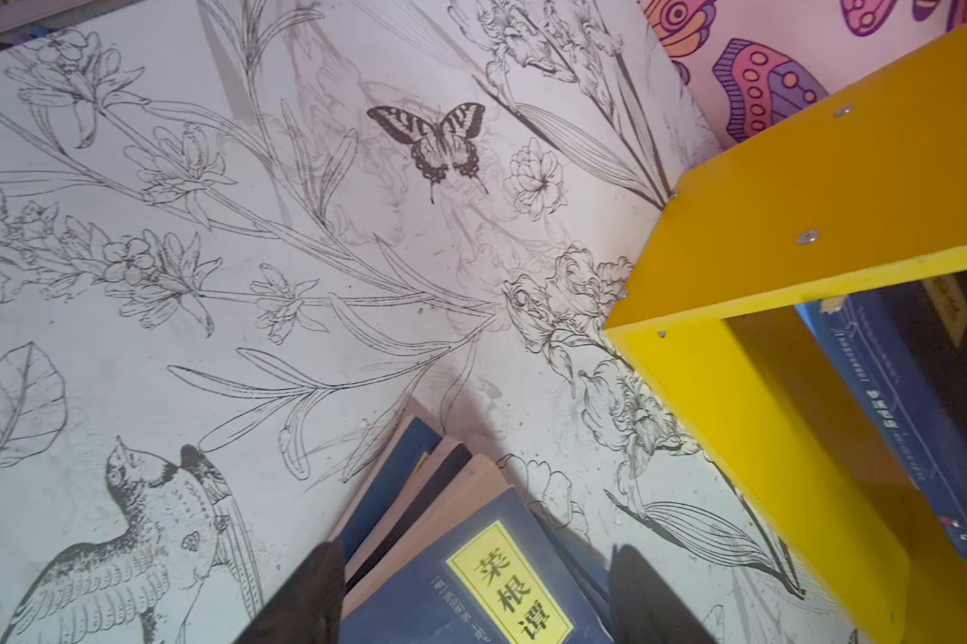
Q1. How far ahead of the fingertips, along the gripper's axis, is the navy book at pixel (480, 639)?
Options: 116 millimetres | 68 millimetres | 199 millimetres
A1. 68 millimetres

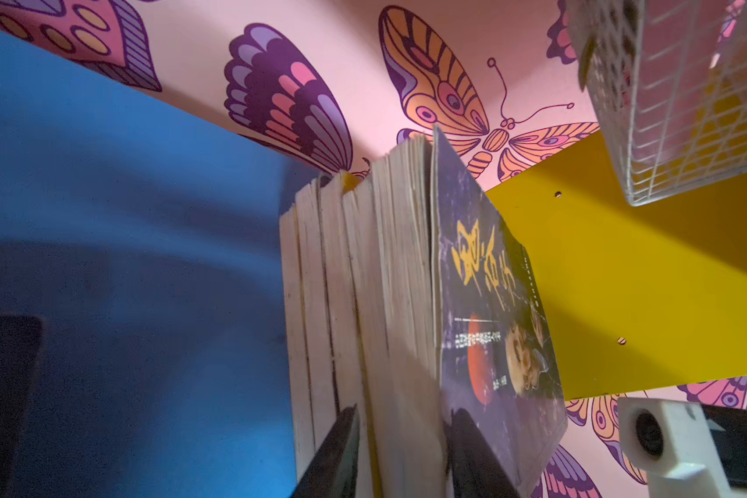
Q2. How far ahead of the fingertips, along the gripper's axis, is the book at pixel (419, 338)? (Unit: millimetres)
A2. 11 millimetres

